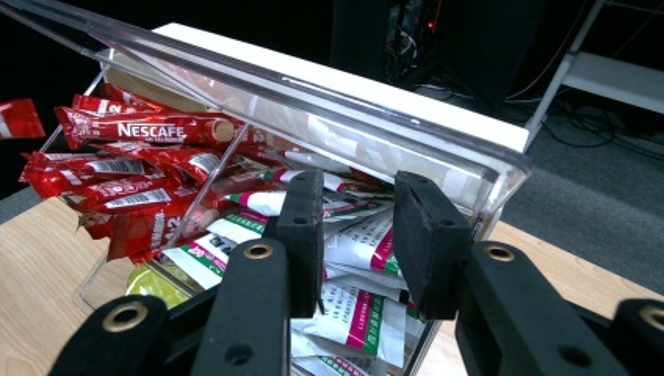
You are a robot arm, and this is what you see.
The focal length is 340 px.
### Distance from pixel x=367, y=321 to pixel x=418, y=351?
(1) 0.5 inches
(2) 2.1 inches
(3) 1.0 inches
(4) 0.3 inches
(3)

### Distance from pixel x=425, y=220 to pixel x=570, y=32?
(1) 73.2 inches
(2) 117.6 inches
(1)

### Distance from pixel x=88, y=238 to pixel x=465, y=124?
(1) 73.1 inches
(2) 29.0 inches
(3) 46.0 inches
(4) 18.2 inches
(4)

